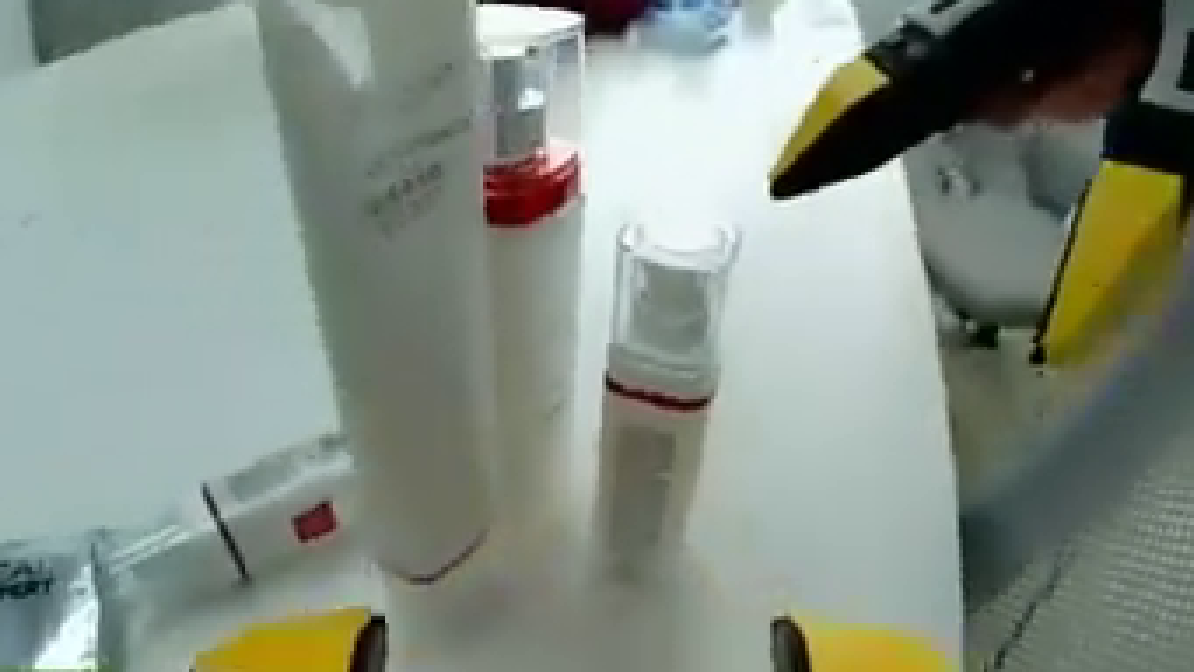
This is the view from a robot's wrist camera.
Before I do anything, I need to know how wide the small white bottle at [660, 383] is. Report lengths in cm. Roughly is fine. Answer in JSON.
=> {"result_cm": 3}
Which is the more distant of the small white bottle at [660, 383] and the tall white tube at [372, 26]? Answer in JSON.
=> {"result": "small white bottle"}
